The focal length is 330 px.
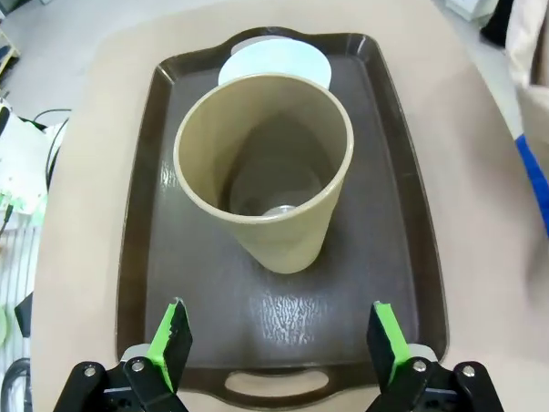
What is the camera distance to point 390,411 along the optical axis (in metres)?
0.070

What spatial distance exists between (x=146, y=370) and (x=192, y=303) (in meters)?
0.209

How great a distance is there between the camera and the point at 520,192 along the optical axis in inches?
11.54

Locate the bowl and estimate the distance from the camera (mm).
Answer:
[275,58], 334 mm

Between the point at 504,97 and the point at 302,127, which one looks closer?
the point at 302,127

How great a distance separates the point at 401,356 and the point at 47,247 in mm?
402

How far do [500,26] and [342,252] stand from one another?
207.7 cm

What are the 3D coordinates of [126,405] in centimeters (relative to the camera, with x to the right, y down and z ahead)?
(-4.7, 6.3, 8.4)

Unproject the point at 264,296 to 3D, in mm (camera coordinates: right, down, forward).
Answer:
(-9, 80, 284)

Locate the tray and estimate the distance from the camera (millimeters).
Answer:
(189,292), 293 millimeters

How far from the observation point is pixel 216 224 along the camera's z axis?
31.7cm

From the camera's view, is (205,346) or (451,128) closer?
(205,346)

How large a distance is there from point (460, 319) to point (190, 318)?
24.7 centimetres

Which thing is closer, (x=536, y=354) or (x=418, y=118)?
(x=536, y=354)

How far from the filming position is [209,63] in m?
0.406

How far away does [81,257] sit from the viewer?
1.069ft

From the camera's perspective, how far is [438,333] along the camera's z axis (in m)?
0.232

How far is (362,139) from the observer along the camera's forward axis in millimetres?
336

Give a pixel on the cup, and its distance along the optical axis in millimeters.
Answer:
(266, 181), 264 millimeters

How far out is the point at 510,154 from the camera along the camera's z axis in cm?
31.3
